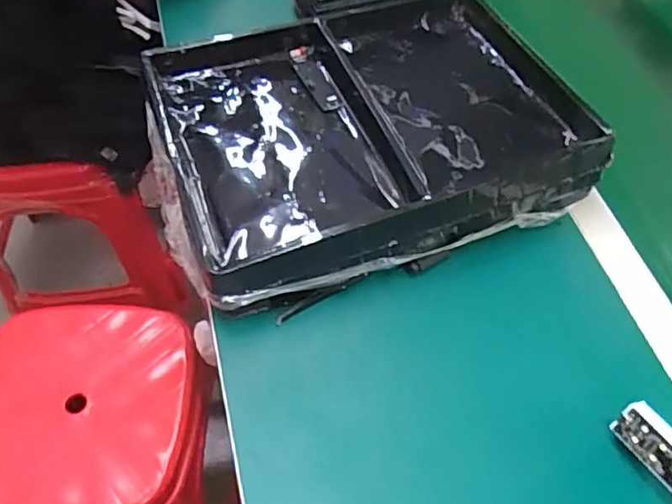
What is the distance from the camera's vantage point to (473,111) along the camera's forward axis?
585mm

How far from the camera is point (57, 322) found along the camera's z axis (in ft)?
2.71

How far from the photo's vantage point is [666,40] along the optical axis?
1572mm

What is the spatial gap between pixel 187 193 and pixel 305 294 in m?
0.13

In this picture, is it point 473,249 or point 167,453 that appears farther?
point 167,453

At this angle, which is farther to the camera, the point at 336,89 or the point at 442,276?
the point at 336,89

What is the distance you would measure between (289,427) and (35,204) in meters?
0.74

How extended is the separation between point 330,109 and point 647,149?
4.720ft

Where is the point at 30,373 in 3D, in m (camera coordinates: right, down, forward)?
(-0.382, 0.152, 0.802)

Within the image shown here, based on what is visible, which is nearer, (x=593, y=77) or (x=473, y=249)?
(x=473, y=249)

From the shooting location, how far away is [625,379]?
1.584ft

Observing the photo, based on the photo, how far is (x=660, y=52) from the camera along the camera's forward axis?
159.6 cm

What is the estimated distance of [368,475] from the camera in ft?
1.50

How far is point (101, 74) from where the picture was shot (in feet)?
2.94

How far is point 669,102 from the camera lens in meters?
1.63

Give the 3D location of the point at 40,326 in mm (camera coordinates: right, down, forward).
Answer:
(-383, 96, 827)

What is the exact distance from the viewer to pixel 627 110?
1.73 m

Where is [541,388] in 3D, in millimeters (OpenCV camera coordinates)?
(163, 108, 488)

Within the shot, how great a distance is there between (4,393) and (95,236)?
822mm

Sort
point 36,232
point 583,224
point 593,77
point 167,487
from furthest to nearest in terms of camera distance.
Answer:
point 593,77 > point 36,232 > point 167,487 > point 583,224

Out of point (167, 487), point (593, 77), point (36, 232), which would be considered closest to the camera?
point (167, 487)

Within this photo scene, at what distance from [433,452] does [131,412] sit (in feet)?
1.47

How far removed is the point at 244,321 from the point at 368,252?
114 millimetres
